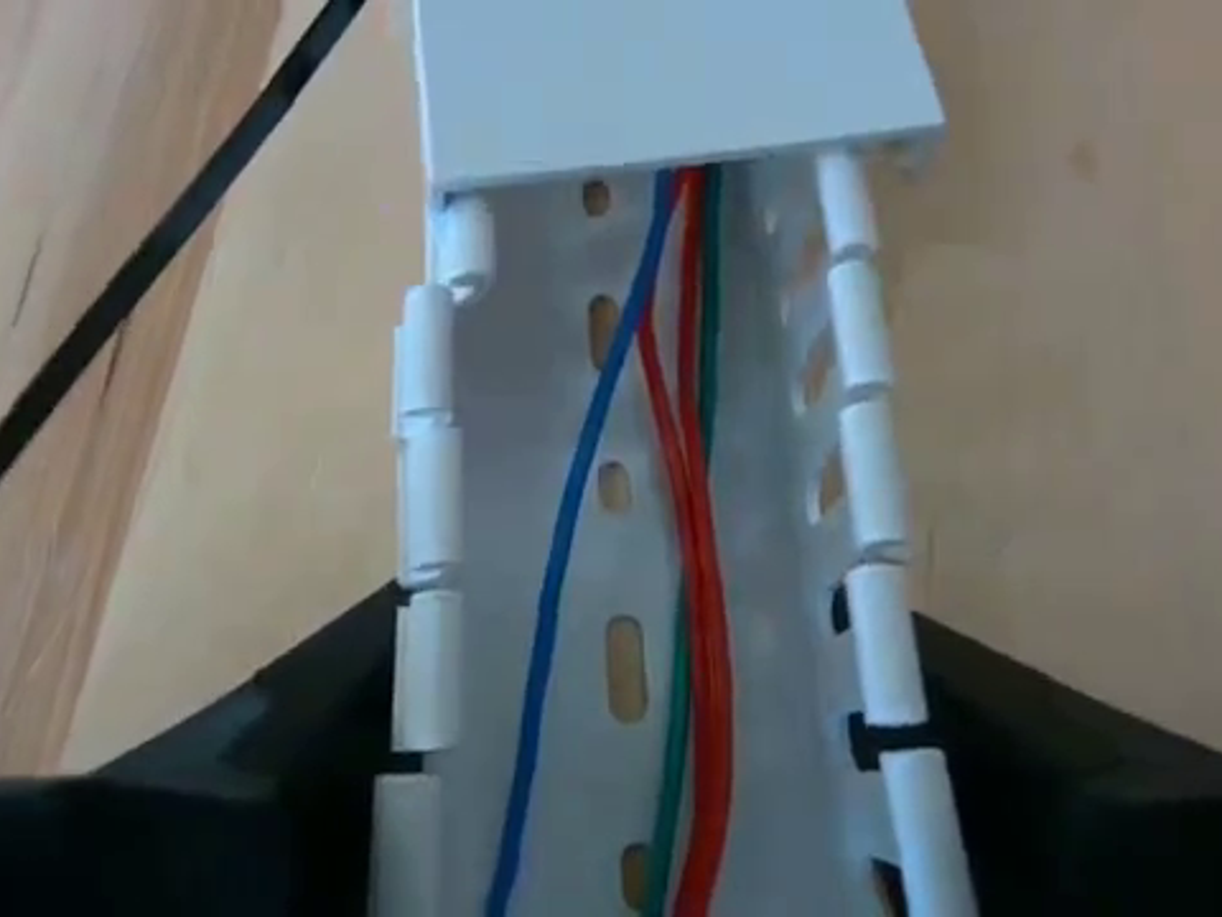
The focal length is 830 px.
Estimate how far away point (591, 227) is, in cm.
12.6
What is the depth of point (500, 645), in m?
0.11
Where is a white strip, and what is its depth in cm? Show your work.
Position in the image: (431, 615)
Edges: (425, 750), (429, 592)
Apparent size = √((429 − 425)² + (750 − 592)²) = 158 px
Physical size ≈ 1.4 cm
Depth = focal length × physical size / apparent size = 830 × 1.4 / 158 = 7.4 cm
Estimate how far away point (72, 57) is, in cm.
15.0
